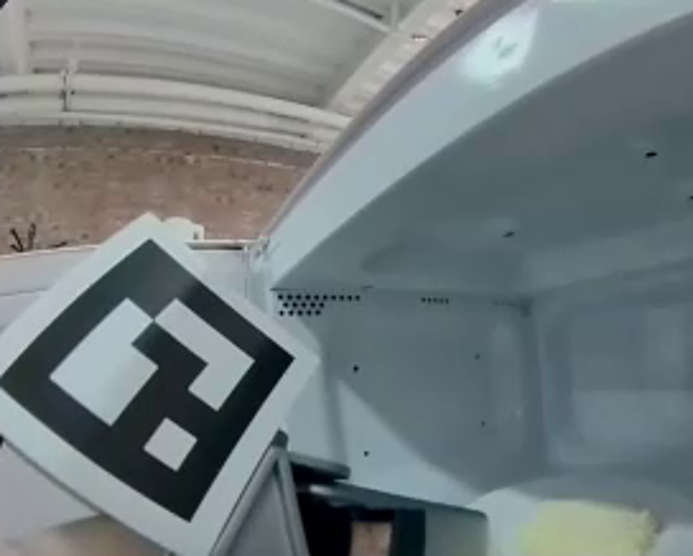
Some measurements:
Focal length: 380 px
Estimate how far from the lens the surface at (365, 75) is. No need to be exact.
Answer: 2.1 metres
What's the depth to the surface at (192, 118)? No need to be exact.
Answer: 2.2 metres
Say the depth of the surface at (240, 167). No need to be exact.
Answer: 2.4 metres
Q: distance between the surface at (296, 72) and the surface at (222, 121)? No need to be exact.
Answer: 0.5 metres
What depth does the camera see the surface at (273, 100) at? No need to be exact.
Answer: 2.2 metres
